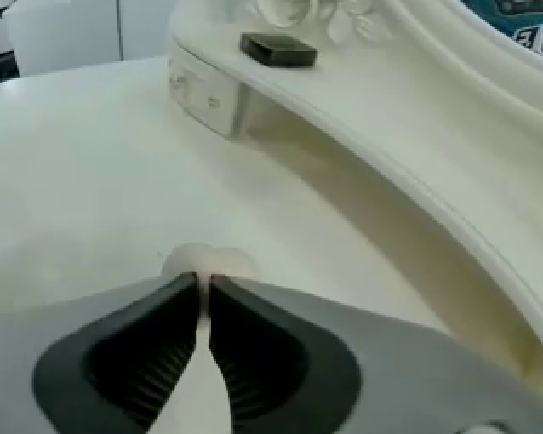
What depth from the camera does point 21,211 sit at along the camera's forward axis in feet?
0.50

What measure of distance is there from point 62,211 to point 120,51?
57.08 inches

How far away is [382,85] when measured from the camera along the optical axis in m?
0.24

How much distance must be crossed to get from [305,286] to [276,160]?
140 millimetres

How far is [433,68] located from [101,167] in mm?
326

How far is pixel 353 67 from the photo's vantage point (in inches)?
10.09

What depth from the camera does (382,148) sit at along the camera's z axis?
0.17m

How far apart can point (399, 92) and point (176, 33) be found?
284 mm

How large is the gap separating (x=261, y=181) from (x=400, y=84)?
6.69 inches

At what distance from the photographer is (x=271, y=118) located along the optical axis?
29.7 centimetres

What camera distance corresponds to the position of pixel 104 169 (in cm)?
20.9

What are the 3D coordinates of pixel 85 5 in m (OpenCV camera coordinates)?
(-0.884, -1.028, 0.769)

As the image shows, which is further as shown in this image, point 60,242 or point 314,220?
point 314,220

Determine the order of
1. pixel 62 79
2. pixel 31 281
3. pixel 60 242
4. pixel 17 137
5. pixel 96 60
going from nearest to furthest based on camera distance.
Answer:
1. pixel 31 281
2. pixel 60 242
3. pixel 17 137
4. pixel 62 79
5. pixel 96 60

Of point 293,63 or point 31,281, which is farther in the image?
point 293,63

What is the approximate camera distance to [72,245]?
0.517ft

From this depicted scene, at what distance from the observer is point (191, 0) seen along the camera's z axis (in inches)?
12.05

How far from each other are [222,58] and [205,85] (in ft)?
0.13

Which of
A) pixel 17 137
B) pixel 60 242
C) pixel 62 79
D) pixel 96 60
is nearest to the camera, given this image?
pixel 60 242

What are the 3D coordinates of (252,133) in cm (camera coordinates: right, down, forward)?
(-2.0, -9.9, 29.9)

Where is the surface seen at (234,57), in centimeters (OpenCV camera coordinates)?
(-3.2, -16.3, 22.9)

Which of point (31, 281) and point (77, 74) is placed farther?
point (77, 74)

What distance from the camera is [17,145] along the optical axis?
18.8 centimetres
